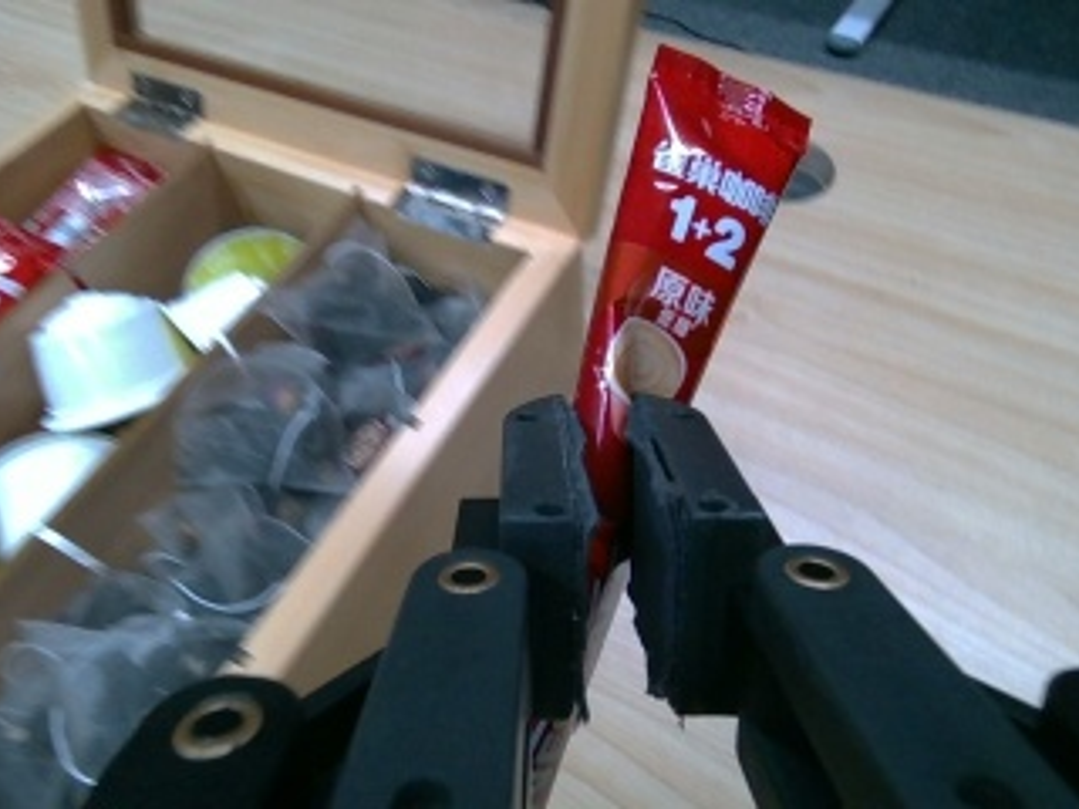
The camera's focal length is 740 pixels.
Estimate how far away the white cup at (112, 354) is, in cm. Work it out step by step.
Real size ≈ 4.4 cm
Opposite edges: (34, 370), (180, 342)
Size in the image = √((180 − 34)² + (370 − 342)²) = 149 px
Distance from the camera = focal length × real size / size in the image = 740 × 4.4 / 149 = 21.9 cm
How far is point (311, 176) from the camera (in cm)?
25.3
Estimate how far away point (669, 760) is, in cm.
21.2
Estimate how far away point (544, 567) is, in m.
0.08
